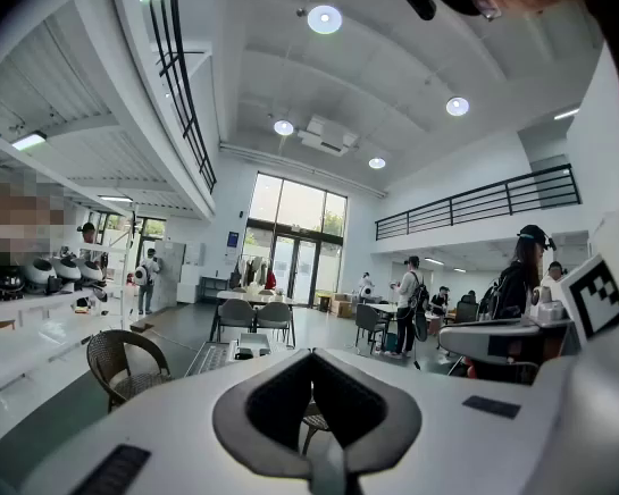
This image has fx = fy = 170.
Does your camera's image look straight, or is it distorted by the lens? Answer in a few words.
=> Distorted, with a wide fisheye look
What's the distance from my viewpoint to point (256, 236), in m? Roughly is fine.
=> Approximately 5.4 m.
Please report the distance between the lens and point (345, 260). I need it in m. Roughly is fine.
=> I'd estimate 6.0 m.
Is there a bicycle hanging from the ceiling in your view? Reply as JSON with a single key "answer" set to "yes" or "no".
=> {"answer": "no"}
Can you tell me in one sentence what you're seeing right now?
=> I see a wide-angle view of a bright, high-ceilinged room with tables, chairs, several people and tall glass doors, with dark gripper fingers in the foreground.
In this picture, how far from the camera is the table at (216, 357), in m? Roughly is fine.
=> Looks like 0.8 m.
